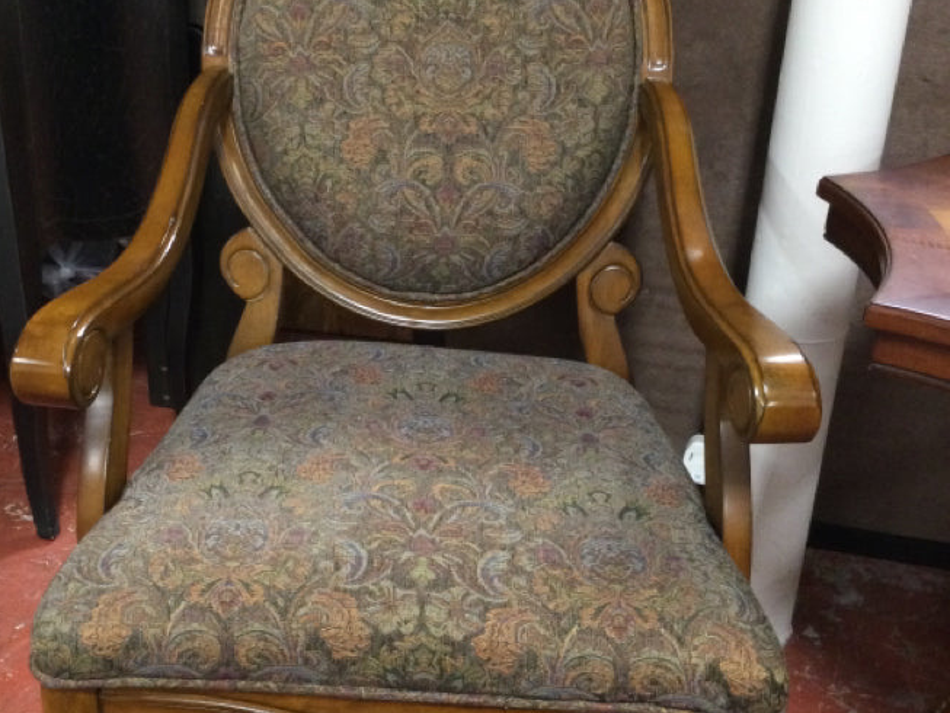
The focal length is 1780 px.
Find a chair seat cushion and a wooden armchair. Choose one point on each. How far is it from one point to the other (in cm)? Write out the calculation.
Chair seat cushion: pixel (413, 544), depth ≈ 154.7 cm
Wooden armchair: pixel (424, 447), depth ≈ 168.9 cm
Gap in the image plane ≈ 7.9 cm
Depth gap = 168.9 - 154.7 = 14.2 cm
Straight-line distance = sqrt(gap in the image plane^2 + depth gap^2) = sqrt(7.9^2 + 14.2^2) = 16.2 cm
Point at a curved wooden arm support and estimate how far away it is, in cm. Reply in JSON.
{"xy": [715, 303], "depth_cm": 163.4}
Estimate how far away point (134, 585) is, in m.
1.517
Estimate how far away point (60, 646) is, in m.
1.502
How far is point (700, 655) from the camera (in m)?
1.475
